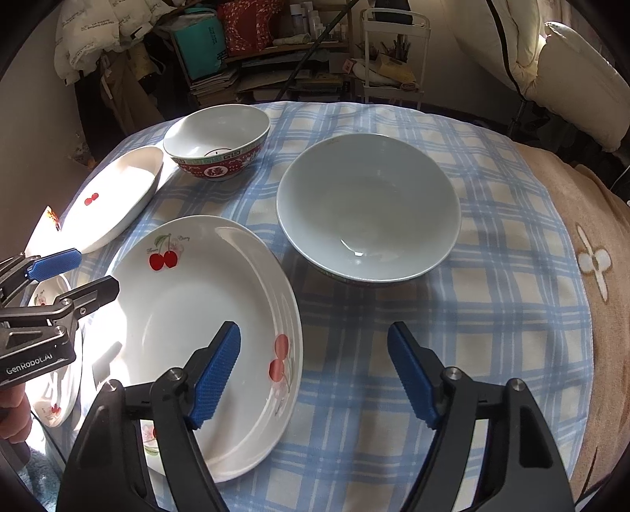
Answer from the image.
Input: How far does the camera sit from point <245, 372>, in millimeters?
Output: 138
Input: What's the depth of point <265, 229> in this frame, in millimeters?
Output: 185
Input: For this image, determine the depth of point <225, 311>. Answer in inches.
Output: 6.3
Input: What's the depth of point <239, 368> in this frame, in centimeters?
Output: 14.1
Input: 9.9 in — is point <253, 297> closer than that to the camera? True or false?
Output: true
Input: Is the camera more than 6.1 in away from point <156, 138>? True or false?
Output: true
